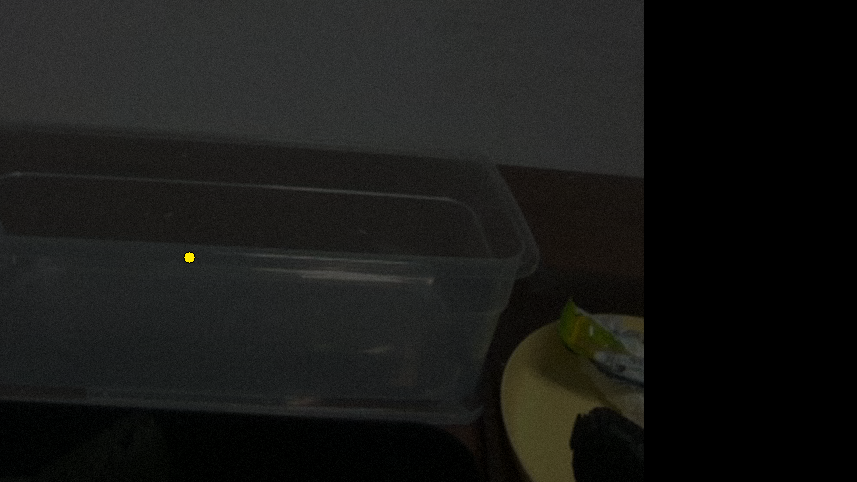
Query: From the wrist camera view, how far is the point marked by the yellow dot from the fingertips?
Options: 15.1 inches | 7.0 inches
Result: 7.0 inches
